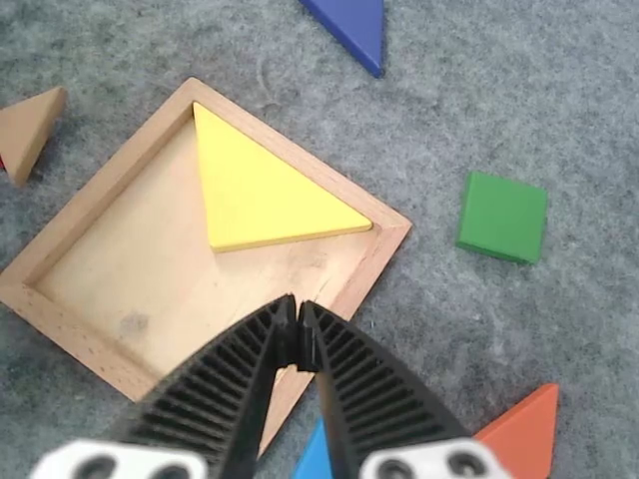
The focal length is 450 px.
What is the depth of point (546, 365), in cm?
19.3
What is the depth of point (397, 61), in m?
0.23
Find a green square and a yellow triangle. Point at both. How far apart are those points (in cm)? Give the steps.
Green square: at (501, 216), depth ≈ 20.1 cm
Yellow triangle: at (255, 195), depth ≈ 19.3 cm
Difference across the image ≈ 10.9 cm
Depth difference = 20.1 - 19.3 = 0.8 cm
Distance = √(difference across the image² + depth difference²) = √(10.9² + 0.8²) = 10.9 cm
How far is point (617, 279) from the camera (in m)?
0.21
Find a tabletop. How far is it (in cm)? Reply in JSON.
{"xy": [559, 90], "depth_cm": 23.5}
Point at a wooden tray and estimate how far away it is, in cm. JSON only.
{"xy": [141, 259], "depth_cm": 18.8}
